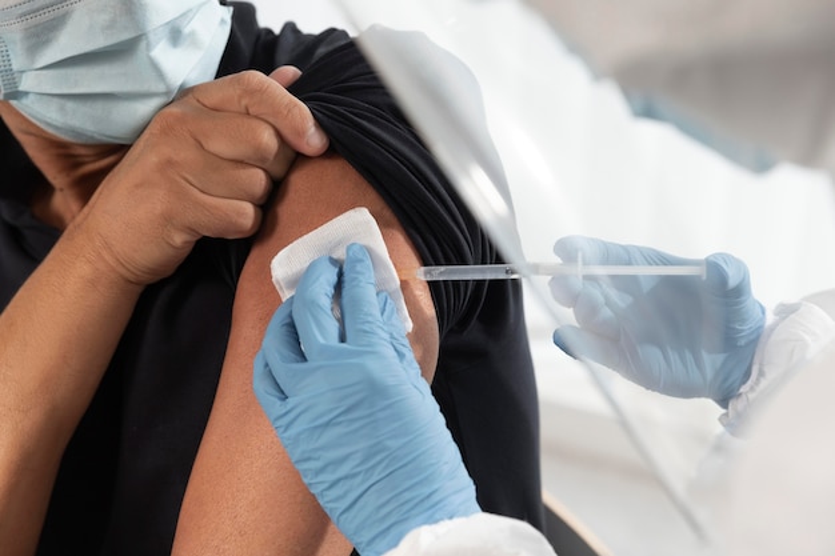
Between the blue latex glove @ (662, 319) and the white gauze pad @ (336, 250), the distance is 25 cm.
Out of the white gauze pad @ (336, 250) and pixel (11, 192), the one further from the camera is pixel (11, 192).
Between pixel (758, 367) and pixel (35, 14), the distance is 48 cm.
The scene depth at pixel (204, 276) is 86 cm.
Judging by eye, the blue latex glove @ (662, 319) is 57 cm from the camera.
